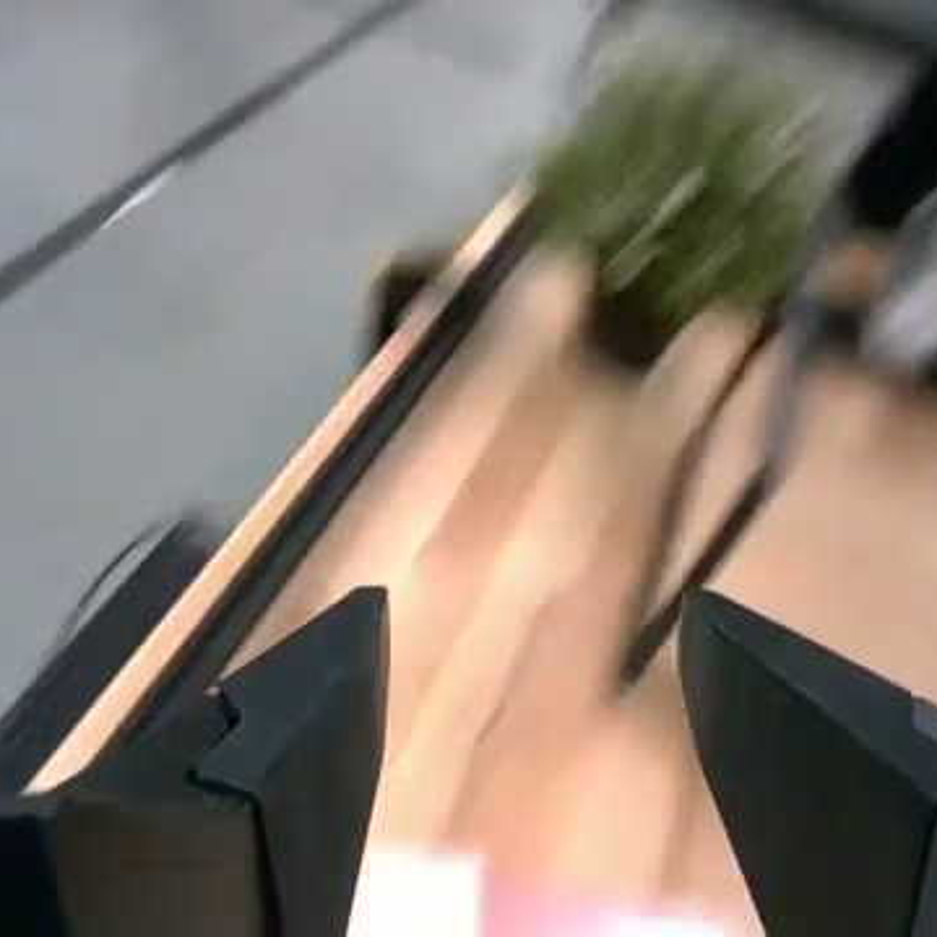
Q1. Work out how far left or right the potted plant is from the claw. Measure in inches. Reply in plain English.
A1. The off-center distance of the potted plant from the gripper centerline is 4.1 in to the right.

